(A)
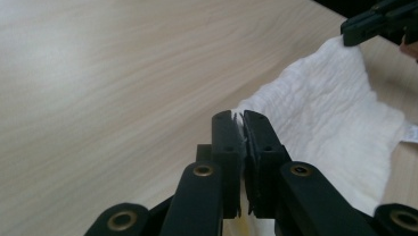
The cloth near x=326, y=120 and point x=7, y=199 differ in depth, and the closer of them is point x=7, y=199.
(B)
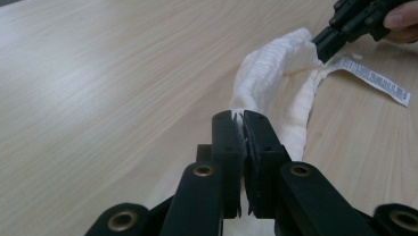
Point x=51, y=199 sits 18.0 centimeters from the camera.
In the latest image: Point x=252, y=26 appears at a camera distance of 35.3 centimeters.
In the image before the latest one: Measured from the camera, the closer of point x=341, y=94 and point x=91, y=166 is point x=91, y=166.
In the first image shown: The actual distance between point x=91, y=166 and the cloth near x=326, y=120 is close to 21.7 centimeters.
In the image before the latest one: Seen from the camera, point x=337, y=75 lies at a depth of 26.4 centimeters.
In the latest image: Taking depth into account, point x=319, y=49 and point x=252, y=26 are 11.2 centimeters apart.
